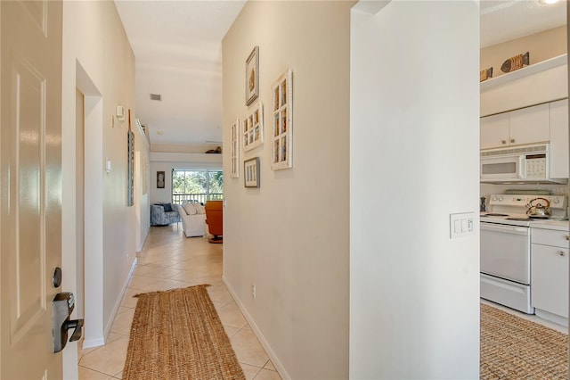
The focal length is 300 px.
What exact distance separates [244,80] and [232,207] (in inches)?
52.0

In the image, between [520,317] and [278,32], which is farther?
[520,317]

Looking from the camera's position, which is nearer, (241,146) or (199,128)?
(241,146)

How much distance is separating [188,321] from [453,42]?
2910 mm

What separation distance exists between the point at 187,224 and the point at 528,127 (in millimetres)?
6762

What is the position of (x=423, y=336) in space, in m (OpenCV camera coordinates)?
(0.68, 0.72, 1.48)

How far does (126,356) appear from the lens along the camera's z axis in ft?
7.26

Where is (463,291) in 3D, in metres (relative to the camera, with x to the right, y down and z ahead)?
(0.96, 0.55, 1.62)

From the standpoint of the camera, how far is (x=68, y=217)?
1665mm

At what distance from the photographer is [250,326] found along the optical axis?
2.64 m

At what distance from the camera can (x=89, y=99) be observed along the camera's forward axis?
7.69ft

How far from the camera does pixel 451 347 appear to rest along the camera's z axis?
1575 mm

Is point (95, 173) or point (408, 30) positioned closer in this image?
point (408, 30)

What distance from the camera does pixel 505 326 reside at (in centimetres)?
270

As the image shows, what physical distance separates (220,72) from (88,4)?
2560 mm

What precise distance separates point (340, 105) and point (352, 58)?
20cm

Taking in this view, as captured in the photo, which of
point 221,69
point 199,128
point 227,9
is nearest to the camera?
point 227,9

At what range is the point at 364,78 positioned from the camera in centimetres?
131

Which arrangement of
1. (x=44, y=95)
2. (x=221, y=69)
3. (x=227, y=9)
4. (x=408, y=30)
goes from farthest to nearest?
(x=221, y=69) → (x=227, y=9) → (x=408, y=30) → (x=44, y=95)

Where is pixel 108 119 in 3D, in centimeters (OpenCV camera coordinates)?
(-153, -61, 260)

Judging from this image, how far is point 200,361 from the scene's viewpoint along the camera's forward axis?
2.13m

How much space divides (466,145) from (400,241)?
684 millimetres

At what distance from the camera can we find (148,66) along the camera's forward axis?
4.29 meters
